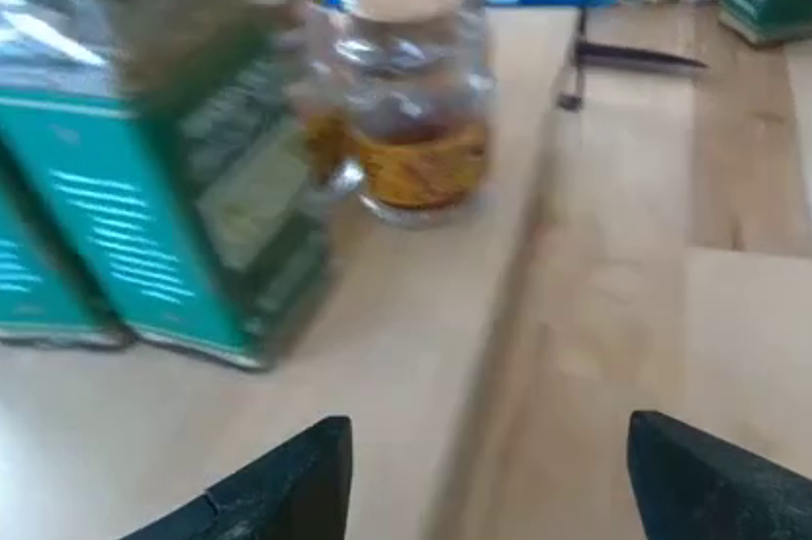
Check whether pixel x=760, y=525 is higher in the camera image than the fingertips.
No.
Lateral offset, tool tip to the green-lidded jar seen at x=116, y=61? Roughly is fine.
Something like 6 centimeters left.
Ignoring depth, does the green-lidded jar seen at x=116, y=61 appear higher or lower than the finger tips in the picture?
The green-lidded jar seen at x=116, y=61 is higher in the picture.
